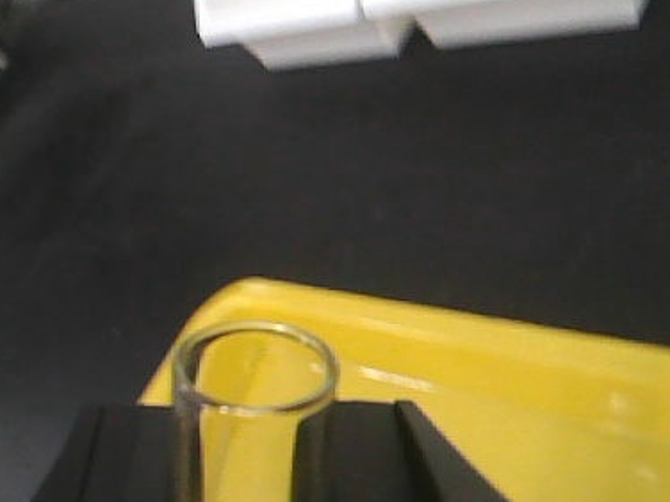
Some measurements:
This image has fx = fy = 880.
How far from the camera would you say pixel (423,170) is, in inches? That's 18.9 in.
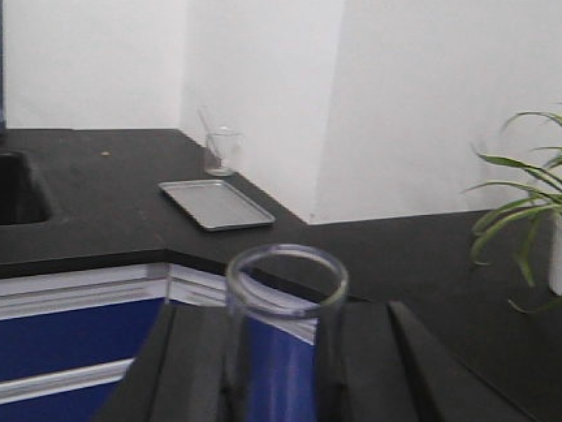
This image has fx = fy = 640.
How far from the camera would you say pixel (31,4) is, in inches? That's 58.7 in.
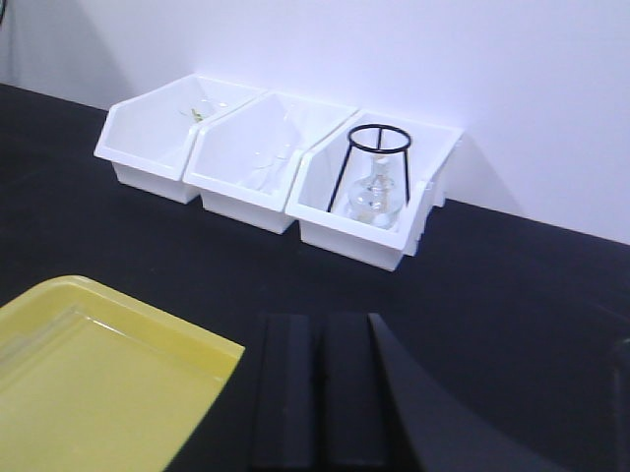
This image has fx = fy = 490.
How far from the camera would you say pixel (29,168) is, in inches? That's 30.8 in.
